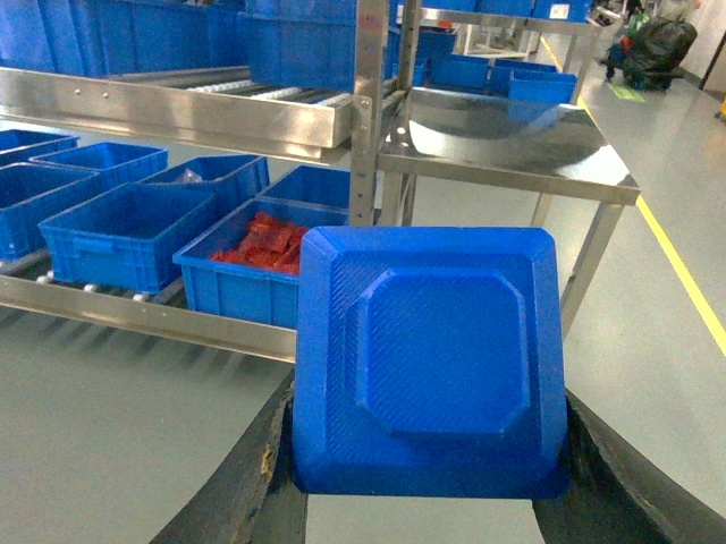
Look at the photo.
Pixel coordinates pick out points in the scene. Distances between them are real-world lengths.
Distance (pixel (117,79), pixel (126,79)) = 2.9 cm
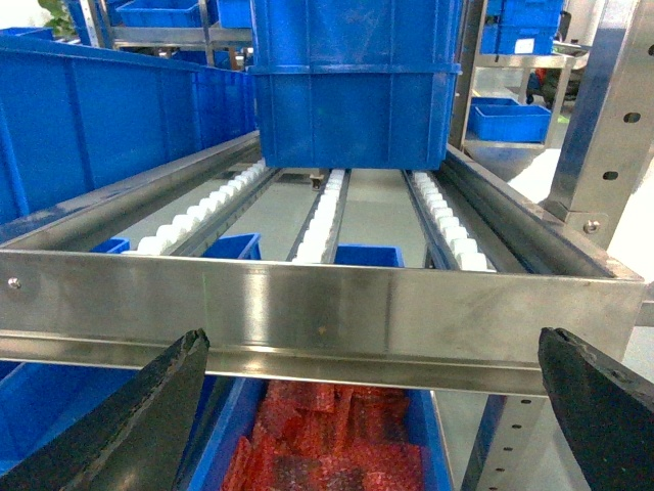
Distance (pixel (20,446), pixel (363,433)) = 63.0 cm
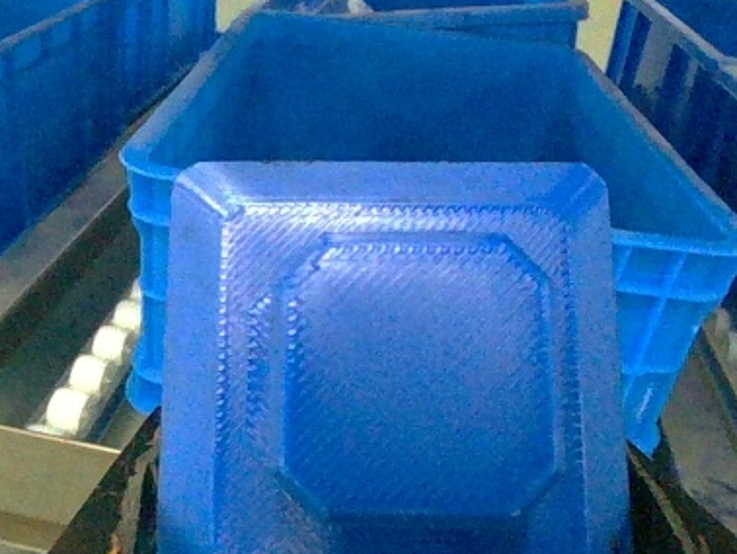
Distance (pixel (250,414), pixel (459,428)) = 1.8 cm
